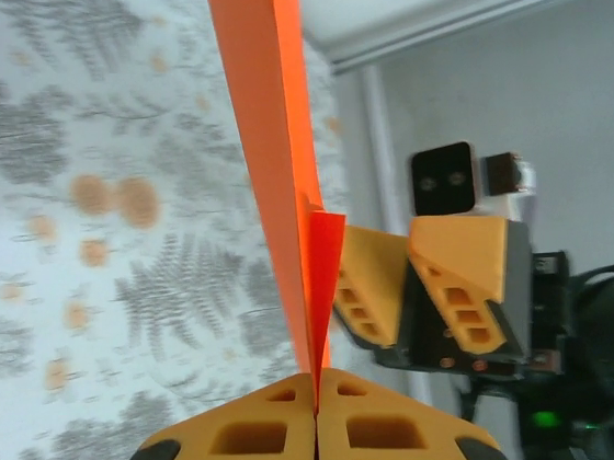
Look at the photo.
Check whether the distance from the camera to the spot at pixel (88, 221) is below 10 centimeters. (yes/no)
no
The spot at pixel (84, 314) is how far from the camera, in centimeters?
about 27.2 centimeters
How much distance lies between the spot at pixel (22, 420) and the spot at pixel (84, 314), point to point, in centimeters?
about 6.6 centimeters
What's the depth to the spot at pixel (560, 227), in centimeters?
about 67.9 centimeters
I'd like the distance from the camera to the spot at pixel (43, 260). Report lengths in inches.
about 10.0 inches
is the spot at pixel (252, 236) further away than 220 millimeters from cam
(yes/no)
yes
